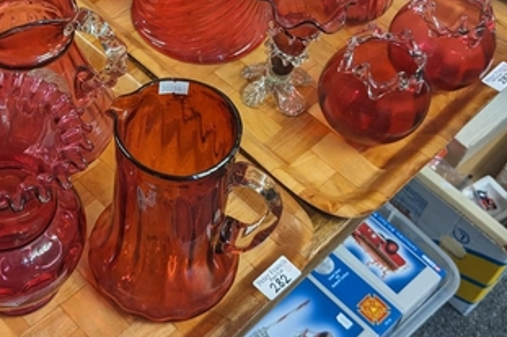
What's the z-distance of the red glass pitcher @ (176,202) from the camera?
approx. 90.9 cm
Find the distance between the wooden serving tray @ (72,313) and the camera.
approx. 98.9 cm
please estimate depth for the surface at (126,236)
approx. 96.0 cm
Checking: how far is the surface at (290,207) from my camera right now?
approx. 104.2 cm
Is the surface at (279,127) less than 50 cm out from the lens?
no
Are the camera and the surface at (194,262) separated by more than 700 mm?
yes
